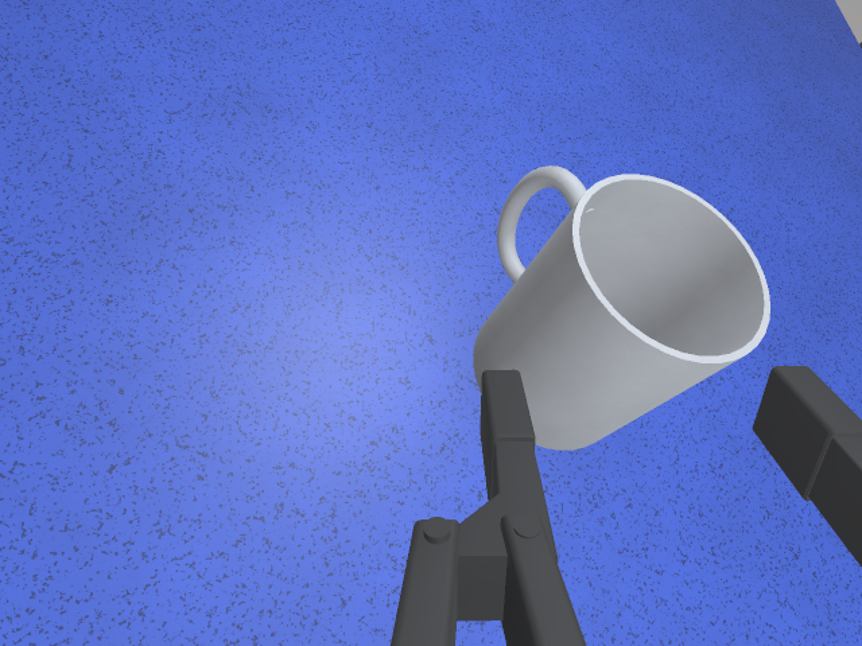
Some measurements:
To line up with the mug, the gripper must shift right.
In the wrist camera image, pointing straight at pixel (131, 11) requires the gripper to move up.
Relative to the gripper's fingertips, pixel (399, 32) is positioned 7.3 centimetres to the left, 6.0 centimetres up and 37.0 centimetres forward.
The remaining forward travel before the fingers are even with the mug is 16.1 centimetres.
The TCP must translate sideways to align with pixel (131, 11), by 23.8 centimetres to the left.
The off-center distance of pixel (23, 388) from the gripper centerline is 22.5 centimetres to the left.
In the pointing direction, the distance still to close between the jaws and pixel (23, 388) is 8.9 centimetres.
